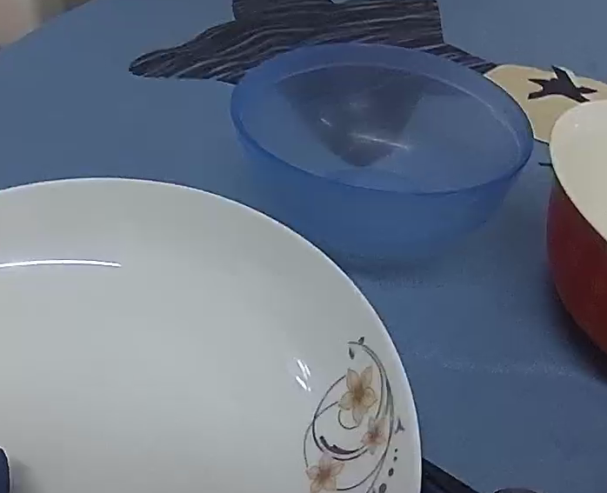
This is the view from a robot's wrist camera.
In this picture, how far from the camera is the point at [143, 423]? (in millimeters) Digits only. 150
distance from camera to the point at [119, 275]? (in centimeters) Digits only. 17.0
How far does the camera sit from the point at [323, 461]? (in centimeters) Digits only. 13.6
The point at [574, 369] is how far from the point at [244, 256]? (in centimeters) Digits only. 11.0
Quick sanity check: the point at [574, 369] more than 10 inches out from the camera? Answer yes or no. No
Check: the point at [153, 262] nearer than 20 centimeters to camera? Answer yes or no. Yes
